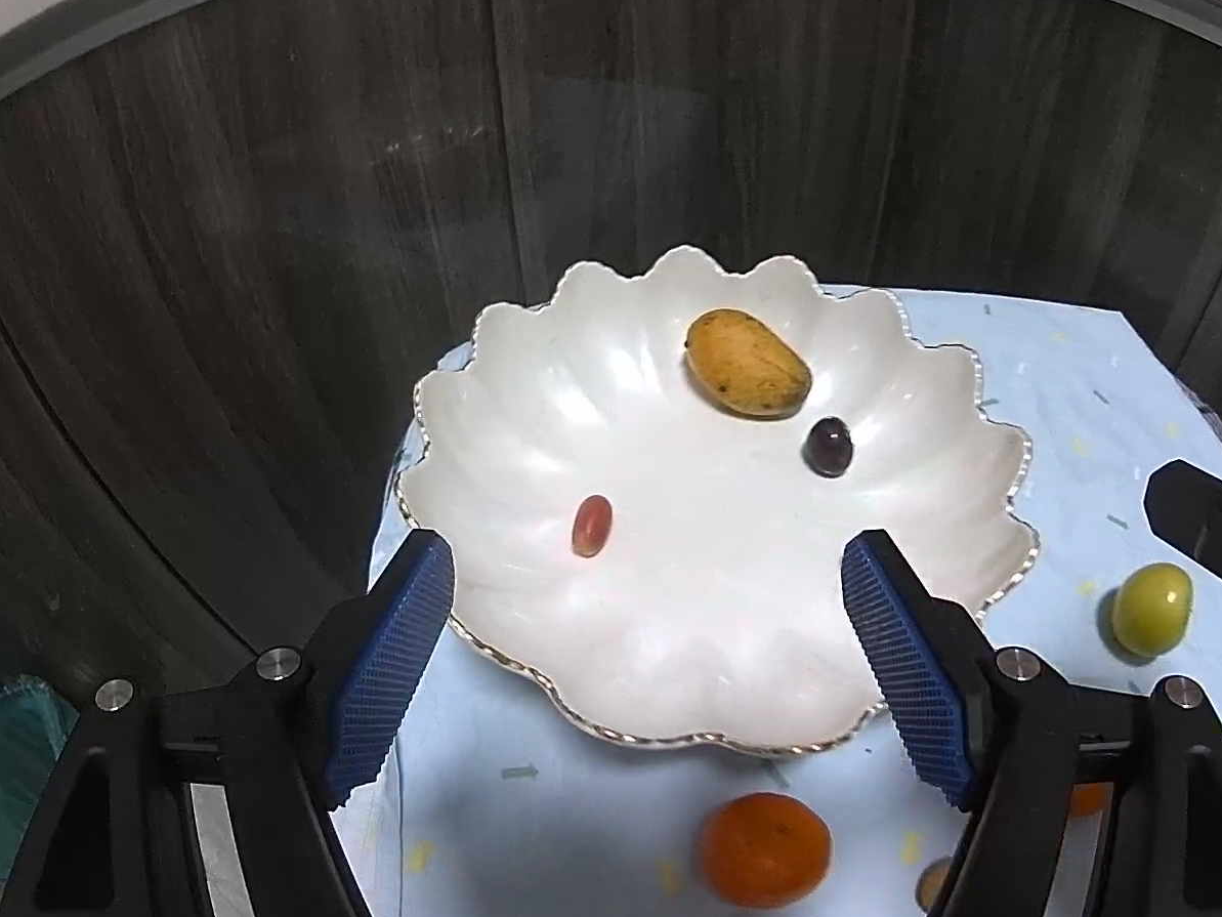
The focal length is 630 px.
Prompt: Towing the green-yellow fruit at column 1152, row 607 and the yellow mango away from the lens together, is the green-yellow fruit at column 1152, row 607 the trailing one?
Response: yes

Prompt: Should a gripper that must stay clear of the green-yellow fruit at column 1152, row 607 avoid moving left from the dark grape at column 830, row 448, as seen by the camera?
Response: no

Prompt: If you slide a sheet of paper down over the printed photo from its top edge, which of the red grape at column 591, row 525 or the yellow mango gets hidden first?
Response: the yellow mango

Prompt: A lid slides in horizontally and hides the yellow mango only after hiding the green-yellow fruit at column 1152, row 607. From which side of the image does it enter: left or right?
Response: right

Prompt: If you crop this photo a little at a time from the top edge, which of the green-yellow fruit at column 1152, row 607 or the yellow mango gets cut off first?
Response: the yellow mango

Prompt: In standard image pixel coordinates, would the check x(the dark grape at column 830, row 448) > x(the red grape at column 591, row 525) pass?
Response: yes

